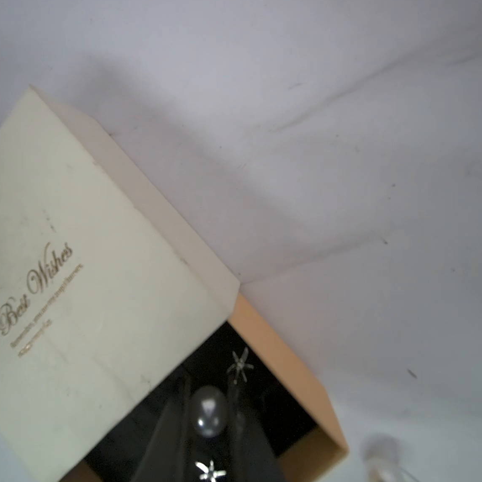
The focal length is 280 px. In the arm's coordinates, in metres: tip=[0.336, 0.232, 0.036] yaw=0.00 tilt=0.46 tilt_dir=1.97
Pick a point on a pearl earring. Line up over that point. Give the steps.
Pearl earring: pixel (209, 413)
Spot straight below the gripper: (209, 399)
Error right in the picture ≈ 0.001 m
Error up in the picture ≈ 0.000 m
Picture right, in the arm's axes = (cos(yaw), sin(yaw)) = (cos(0.00), sin(0.00)) = (1.000, 0.000)
Picture up, in the arm's axes = (-sin(yaw), cos(yaw)) = (0.000, 1.000)
Move = error right × picture right + error up × picture up = 0.001 × (1.000, 0.000) + 0.000 × (0.000, 1.000) = (0.001, 0.000) m
Goal = tip + move = (0.336, 0.232) + (0.001, 0.000) = (0.337, 0.232) m
Distance to move = √(0.001² + 0.000²) = 0.001 m
Lined up already (within 0.02 m)? 0.001 < 0.02, so yes
